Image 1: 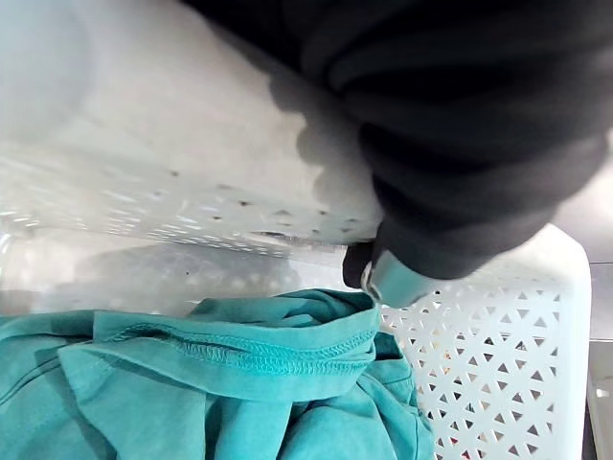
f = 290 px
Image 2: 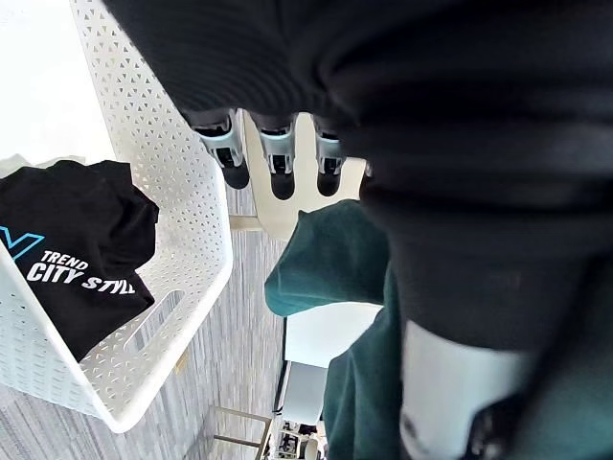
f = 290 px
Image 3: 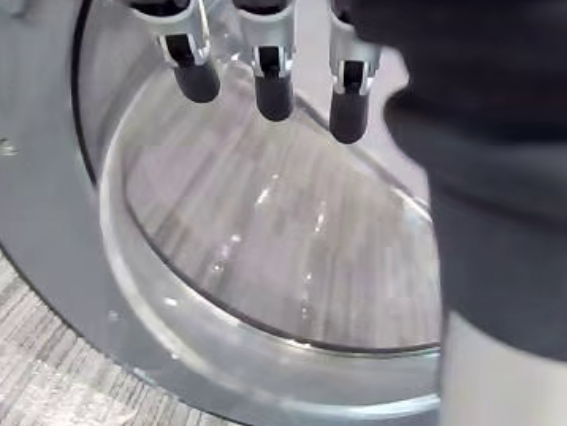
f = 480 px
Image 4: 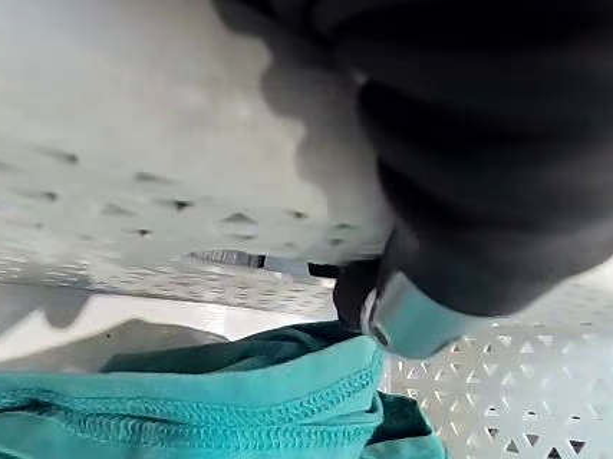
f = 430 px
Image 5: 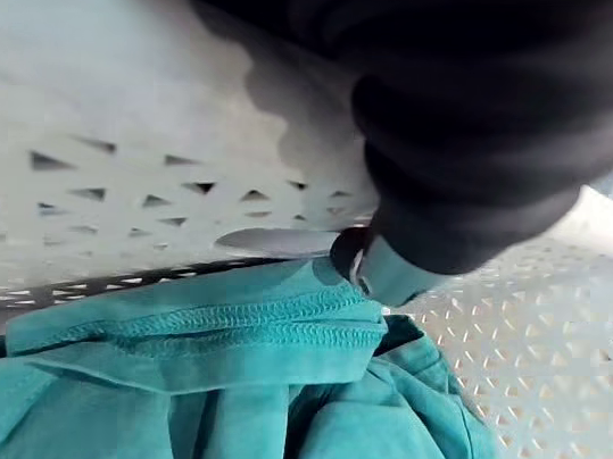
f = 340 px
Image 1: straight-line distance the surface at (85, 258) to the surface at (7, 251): 3.3 cm
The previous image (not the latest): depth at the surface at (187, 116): 5.2 cm
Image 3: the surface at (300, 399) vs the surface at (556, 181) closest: The surface at (556, 181)
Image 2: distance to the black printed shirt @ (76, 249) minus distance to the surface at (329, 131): 13.2 cm
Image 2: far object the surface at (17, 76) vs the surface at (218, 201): The surface at (218, 201)
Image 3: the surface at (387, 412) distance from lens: 33.3 cm
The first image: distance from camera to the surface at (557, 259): 14.2 cm
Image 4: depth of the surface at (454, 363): 22.2 cm
